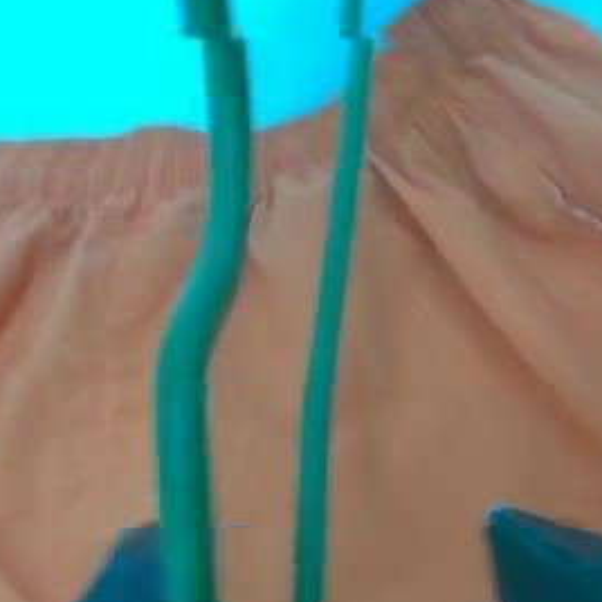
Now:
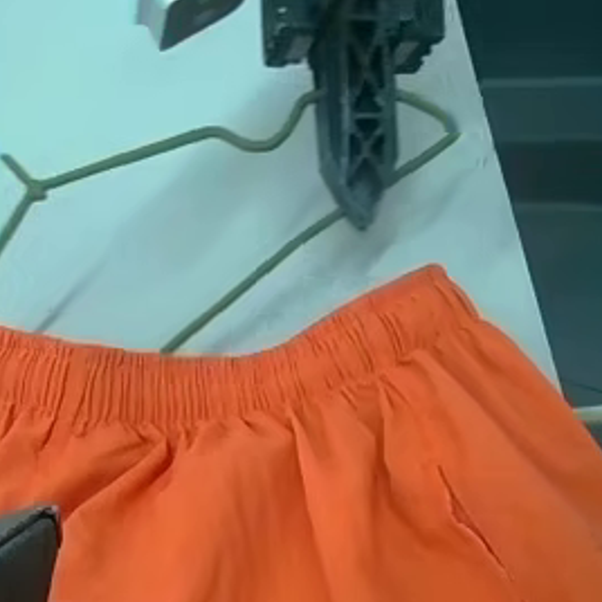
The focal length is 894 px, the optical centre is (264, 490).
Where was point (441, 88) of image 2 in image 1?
out of view
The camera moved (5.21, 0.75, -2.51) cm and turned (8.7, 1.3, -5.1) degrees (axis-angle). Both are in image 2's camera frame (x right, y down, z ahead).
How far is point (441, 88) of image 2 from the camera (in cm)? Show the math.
Match in image 1: out of view, so can't triangulate
Depth by eye ≈ 43.4 cm
